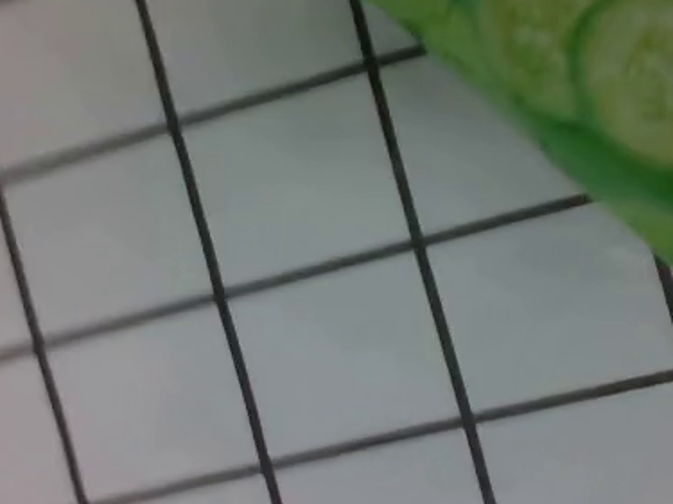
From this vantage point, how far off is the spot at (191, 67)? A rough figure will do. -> 10 inches
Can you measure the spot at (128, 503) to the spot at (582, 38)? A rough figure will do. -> 6 inches
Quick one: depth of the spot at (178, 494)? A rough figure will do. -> 10 inches
